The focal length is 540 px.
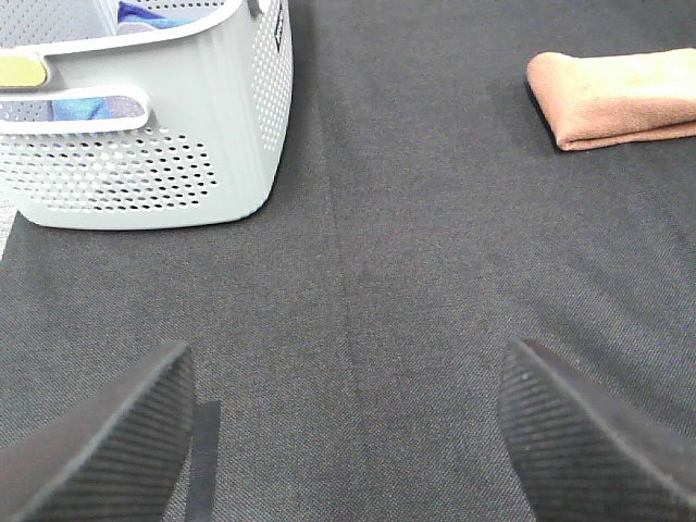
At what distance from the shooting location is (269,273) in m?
0.434

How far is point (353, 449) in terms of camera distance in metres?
0.343

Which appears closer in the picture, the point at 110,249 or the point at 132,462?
the point at 132,462

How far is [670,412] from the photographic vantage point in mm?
351

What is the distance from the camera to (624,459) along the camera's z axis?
0.241 feet

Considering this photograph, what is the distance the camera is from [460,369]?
37.5 centimetres

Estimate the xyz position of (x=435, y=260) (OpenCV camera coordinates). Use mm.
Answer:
(73, 19, 436)

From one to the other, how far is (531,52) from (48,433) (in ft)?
2.099

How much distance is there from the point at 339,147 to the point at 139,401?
45.3 cm

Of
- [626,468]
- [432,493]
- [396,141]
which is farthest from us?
[396,141]

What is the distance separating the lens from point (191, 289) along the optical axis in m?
0.427

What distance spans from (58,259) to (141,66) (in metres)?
0.207

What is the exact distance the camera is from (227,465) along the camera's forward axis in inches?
13.39

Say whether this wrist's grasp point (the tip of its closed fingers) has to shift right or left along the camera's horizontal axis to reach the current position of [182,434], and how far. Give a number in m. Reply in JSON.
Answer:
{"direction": "left", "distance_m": 0.034}

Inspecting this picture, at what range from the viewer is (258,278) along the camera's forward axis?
0.431 metres

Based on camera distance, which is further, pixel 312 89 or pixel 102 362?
pixel 312 89

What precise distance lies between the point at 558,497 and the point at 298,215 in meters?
0.392

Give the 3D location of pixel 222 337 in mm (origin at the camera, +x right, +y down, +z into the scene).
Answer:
(-92, 74, 398)

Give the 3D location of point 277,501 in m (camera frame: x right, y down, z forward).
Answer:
(-0.041, 0.159, 0.326)

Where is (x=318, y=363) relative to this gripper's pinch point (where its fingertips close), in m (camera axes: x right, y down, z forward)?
(-0.020, 0.058, 0.261)

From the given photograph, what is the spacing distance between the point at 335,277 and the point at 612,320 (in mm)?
208

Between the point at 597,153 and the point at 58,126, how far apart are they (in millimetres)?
450

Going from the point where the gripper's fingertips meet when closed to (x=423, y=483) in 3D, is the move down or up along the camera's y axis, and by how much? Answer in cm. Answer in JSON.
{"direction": "down", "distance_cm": 11.8}

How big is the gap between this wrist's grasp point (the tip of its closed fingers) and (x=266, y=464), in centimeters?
25.0

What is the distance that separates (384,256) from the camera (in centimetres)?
44.0

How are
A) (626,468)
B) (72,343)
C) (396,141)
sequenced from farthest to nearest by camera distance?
(396,141), (72,343), (626,468)

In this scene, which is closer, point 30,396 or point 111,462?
point 111,462
